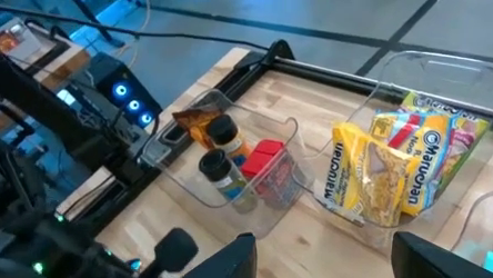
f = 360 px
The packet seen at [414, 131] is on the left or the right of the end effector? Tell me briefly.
It's right for the packet seen at [414, 131].
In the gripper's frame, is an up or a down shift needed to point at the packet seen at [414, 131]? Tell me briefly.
Move down.
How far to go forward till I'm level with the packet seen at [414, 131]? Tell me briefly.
Still 14.0 in.
